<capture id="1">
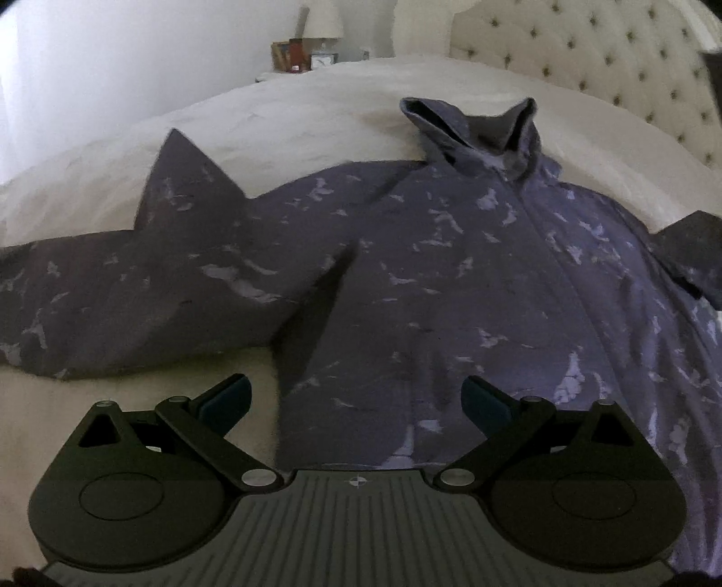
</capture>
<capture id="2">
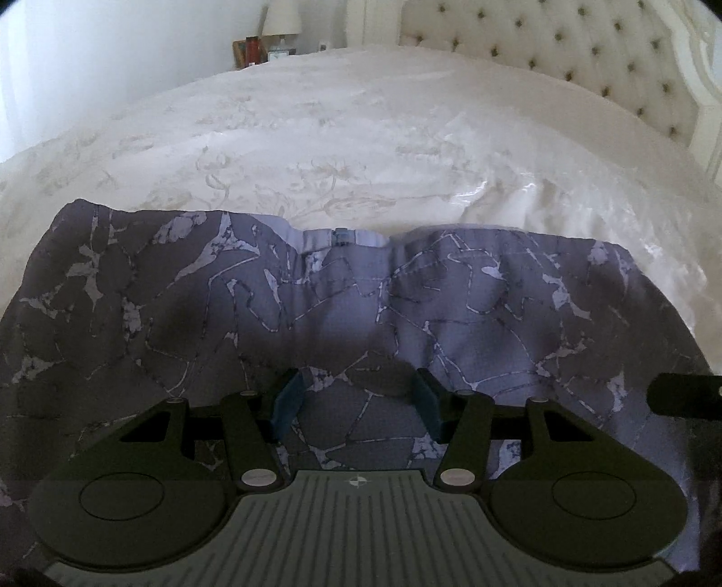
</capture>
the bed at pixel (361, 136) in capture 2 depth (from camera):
383 millimetres
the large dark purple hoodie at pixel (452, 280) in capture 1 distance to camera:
213 millimetres
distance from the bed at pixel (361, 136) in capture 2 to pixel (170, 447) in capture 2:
403 millimetres
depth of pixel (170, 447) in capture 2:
68 millimetres
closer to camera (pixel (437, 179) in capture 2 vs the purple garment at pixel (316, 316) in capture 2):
the purple garment at pixel (316, 316) in capture 2
